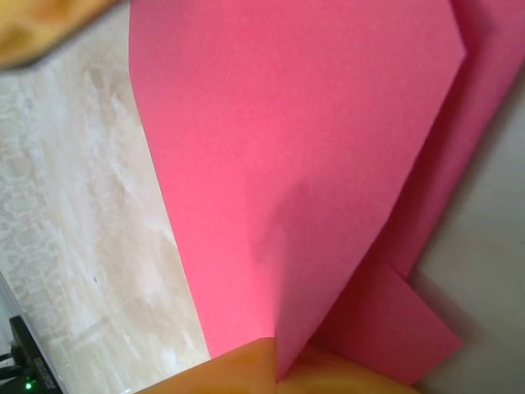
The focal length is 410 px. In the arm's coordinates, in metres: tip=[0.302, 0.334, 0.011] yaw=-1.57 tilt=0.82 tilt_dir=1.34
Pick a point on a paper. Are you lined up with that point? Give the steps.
Paper: pixel (297, 108)
Spot straight below the gripper: (285, 355)
Gap right in the image: about 0.009 m
Gap up in the image: about 0.056 m
Image right, in the arm's axes = (cos(yaw), sin(yaw)) = (cos(-1.57), sin(-1.57)) = (0.001, -1.000)
Image up, in the arm's axes = (-sin(yaw), cos(yaw)) = (1.000, 0.001)
Move = gap right * image right + gap up * image up = 0.009 * (0.001, -1.000) + 0.056 * (1.000, 0.001) = (0.056, -0.009) m
Goal = tip + move = (0.302, 0.334) + (0.056, -0.009) = (0.358, 0.325) m
Length of the move = sqrt(0.056^2 + (-0.009)^2) = 0.057 m
Lined up (within 0.02 m)? 0.057 >= 0.02, so no
